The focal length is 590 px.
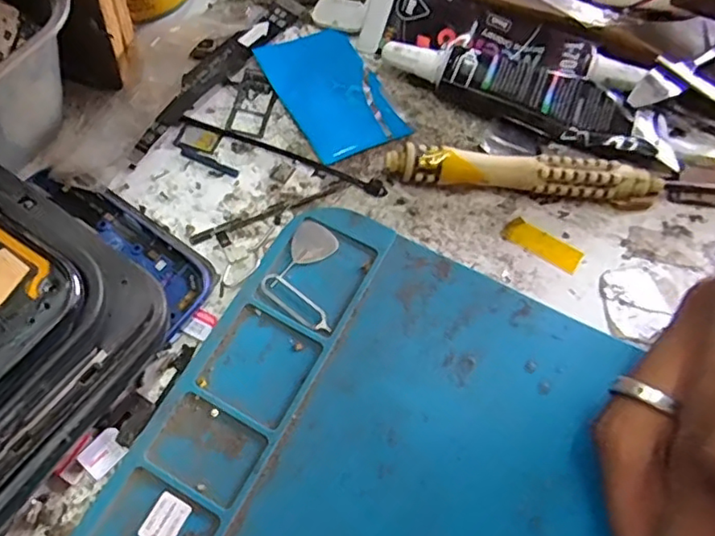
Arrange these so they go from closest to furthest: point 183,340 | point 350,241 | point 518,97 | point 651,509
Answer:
point 651,509 → point 183,340 → point 350,241 → point 518,97

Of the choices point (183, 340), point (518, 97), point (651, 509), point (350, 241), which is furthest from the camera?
point (518, 97)

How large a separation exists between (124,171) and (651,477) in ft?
0.592

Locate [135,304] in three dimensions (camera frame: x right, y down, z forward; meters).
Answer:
(-0.052, 0.009, 0.131)

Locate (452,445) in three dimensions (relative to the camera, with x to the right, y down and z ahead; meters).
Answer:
(0.026, 0.050, 0.167)

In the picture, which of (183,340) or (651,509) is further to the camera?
(183,340)

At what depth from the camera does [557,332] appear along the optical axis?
18.9cm

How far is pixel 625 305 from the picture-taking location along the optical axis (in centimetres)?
19.8

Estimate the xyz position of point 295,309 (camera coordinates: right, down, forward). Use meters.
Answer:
(-0.020, 0.013, 0.180)

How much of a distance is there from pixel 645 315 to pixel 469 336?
58 mm

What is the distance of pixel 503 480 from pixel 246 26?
18.9 centimetres

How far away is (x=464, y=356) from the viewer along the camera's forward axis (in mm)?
181

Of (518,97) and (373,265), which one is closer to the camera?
(373,265)

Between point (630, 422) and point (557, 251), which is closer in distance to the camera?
point (630, 422)

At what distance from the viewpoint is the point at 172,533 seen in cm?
14.6

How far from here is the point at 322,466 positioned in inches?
6.30

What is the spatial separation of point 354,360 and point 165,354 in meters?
0.056

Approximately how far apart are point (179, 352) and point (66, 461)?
0.042 metres

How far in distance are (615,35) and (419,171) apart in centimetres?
10.4

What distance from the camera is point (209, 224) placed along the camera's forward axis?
19.2cm

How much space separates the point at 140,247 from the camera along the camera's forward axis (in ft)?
0.595

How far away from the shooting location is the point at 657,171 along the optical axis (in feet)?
0.709

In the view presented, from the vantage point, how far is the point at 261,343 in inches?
6.82
